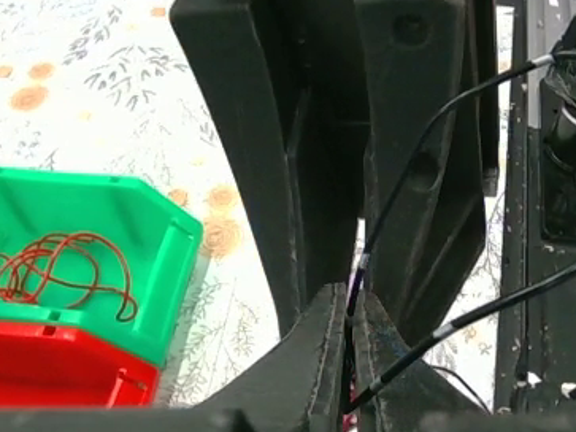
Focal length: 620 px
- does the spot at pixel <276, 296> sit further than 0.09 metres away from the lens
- yes
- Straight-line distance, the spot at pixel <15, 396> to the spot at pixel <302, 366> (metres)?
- 0.422 metres
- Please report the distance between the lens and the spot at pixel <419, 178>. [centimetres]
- 14.6 centimetres
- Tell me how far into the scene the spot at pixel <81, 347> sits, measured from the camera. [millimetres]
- 395 millimetres
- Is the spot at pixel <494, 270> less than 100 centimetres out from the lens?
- yes
